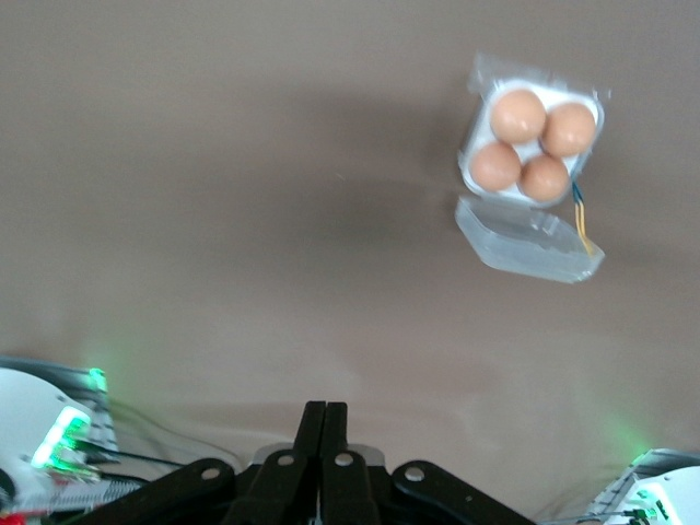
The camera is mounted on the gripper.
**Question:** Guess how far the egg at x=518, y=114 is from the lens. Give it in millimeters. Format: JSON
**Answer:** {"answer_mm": 335}

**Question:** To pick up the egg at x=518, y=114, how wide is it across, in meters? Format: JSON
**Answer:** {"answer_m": 0.041}

